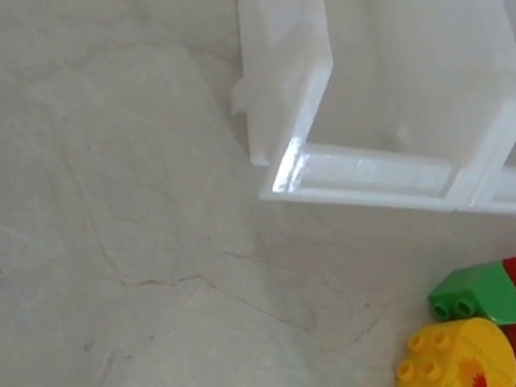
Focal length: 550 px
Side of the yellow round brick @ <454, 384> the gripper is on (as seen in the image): left
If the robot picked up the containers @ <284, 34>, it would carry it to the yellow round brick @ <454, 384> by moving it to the right in the frame.
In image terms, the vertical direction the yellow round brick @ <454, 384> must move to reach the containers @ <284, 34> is up.
